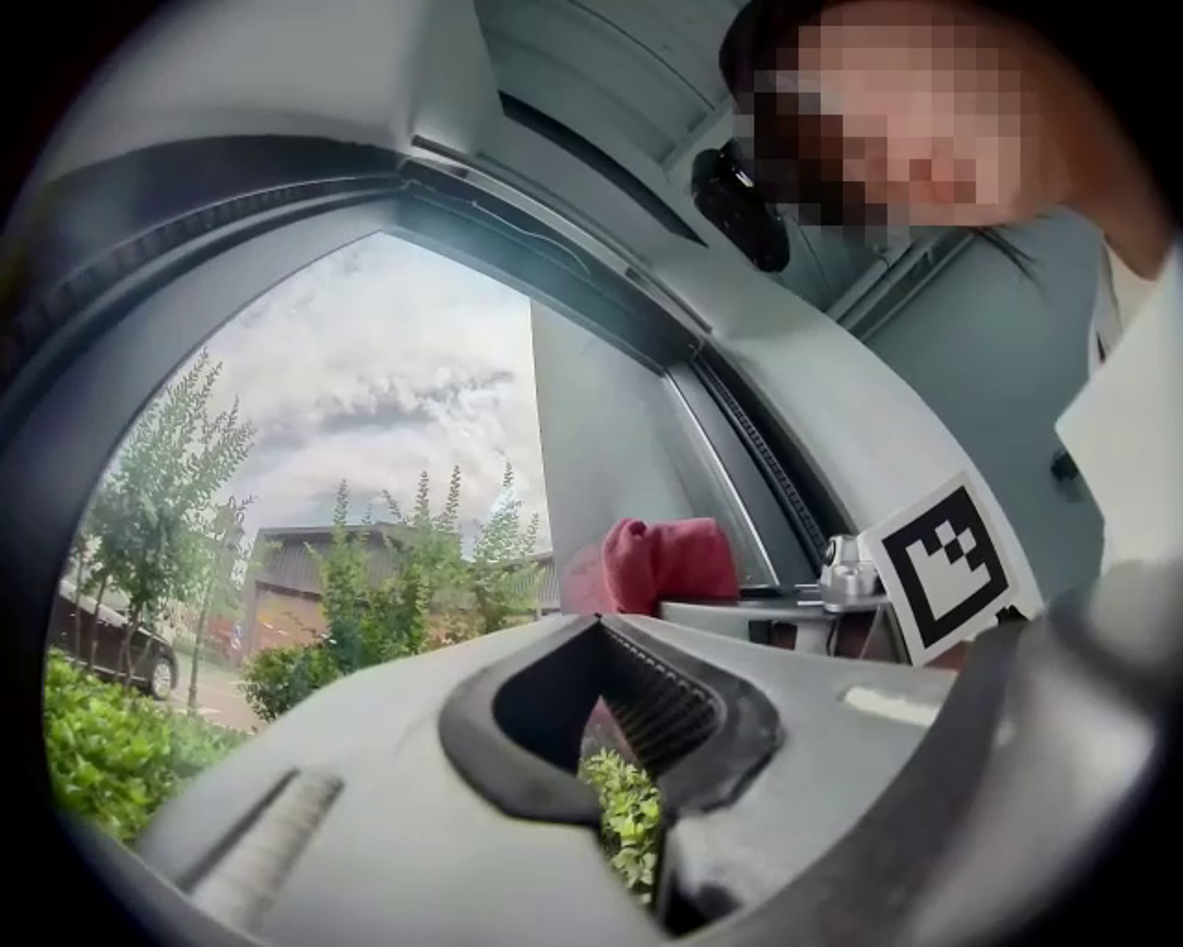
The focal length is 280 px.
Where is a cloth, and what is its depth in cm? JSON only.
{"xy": [662, 561], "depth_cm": 17.4}
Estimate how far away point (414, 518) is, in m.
2.03
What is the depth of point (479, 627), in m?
1.84
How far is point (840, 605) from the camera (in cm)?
10.0
